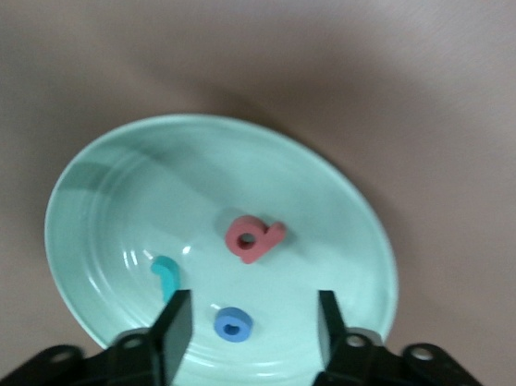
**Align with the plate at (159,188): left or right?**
left

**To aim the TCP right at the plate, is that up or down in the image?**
up

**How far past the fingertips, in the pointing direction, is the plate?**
about 0.043 meters

